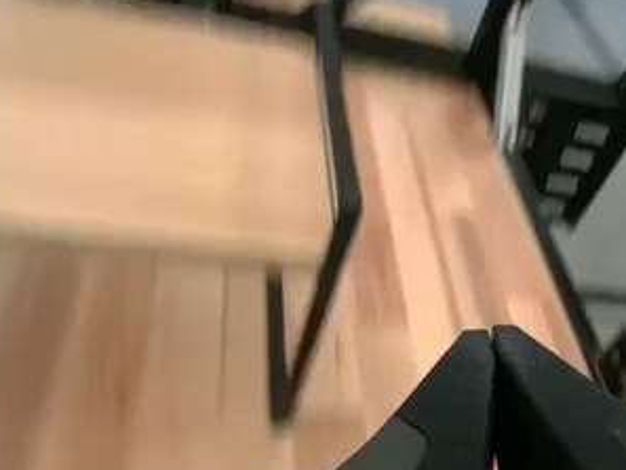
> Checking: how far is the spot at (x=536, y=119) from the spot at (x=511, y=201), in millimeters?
It's about 209 mm.
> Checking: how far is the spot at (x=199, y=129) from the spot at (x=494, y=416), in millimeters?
It's about 327 mm.
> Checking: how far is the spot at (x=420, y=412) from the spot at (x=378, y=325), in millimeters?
It's about 437 mm.
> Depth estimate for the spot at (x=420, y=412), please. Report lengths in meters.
It's 0.074 m away.
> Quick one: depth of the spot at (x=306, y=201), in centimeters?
It's roughly 36.3 cm from the lens.
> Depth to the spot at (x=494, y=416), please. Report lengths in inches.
It's about 3.1 in away.
